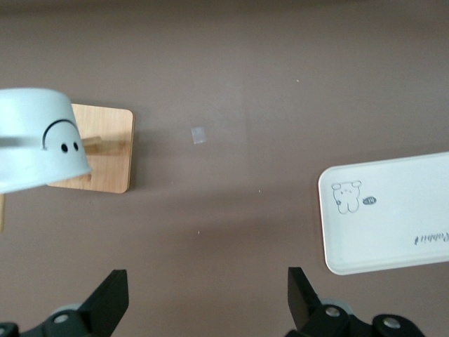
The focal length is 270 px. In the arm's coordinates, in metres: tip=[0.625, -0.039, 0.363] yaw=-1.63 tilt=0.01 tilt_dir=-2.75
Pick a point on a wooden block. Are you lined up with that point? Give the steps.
Wooden block: pixel (108, 152)
Spot straight below the gripper: (220, 184)
Gap right in the image ≈ -0.214 m
Gap up in the image ≈ 0.066 m
Image right, in the arm's axes = (cos(yaw), sin(yaw)) = (cos(-1.63), sin(-1.63)) = (-0.059, -0.998)
Image up, in the arm's axes = (-sin(yaw), cos(yaw)) = (0.998, -0.059)
Move = gap right * image right + gap up * image up = -0.214 * (-0.059, -0.998) + 0.066 * (0.998, -0.059) = (0.078, 0.210) m
New position = tip + move = (0.625, -0.039) + (0.078, 0.210) = (0.703, 0.171) m
Length of the move = sqrt(0.078^2 + 0.210^2) = 0.224 m
Lined up (within 0.02 m)? 0.224 >= 0.02, so no
